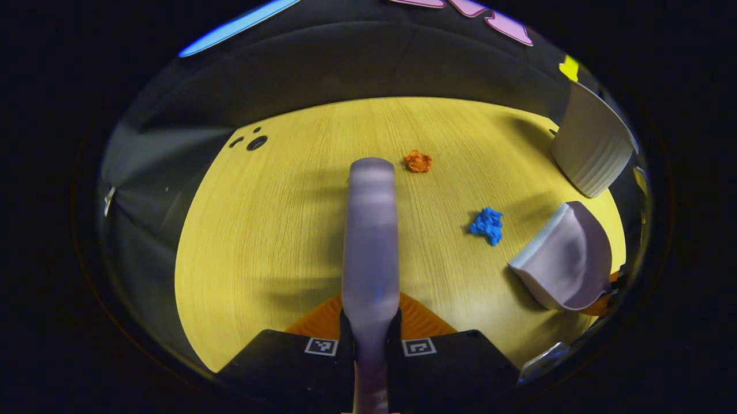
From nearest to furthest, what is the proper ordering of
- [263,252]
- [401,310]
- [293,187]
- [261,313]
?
[401,310]
[261,313]
[263,252]
[293,187]

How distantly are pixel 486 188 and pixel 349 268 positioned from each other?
194 mm

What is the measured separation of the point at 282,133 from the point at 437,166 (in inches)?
10.83

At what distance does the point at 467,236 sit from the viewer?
0.548 feet

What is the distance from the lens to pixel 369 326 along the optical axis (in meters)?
0.092

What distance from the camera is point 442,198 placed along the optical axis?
0.628 ft

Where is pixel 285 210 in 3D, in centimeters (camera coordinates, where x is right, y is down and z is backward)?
(-9.6, -0.1, -19.8)

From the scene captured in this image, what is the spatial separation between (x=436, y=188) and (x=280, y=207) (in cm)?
18.3

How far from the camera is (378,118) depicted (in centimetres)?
28.3

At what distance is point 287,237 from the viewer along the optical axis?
18.0cm

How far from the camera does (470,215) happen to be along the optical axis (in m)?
0.178

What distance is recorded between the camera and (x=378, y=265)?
110mm

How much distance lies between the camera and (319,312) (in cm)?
10.0

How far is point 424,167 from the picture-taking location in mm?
214

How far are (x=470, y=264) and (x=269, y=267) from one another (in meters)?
0.202

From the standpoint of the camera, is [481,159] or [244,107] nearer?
[481,159]

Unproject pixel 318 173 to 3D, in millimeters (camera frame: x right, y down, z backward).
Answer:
(-64, -53, -224)

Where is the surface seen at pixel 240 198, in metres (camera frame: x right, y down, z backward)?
(-0.180, -0.021, -0.215)

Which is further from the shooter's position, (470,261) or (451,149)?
(451,149)

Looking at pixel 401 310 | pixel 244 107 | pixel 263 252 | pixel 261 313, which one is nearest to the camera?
pixel 401 310

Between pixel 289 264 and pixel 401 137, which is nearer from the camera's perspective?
pixel 289 264

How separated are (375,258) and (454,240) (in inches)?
3.81

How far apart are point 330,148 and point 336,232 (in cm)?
14.5
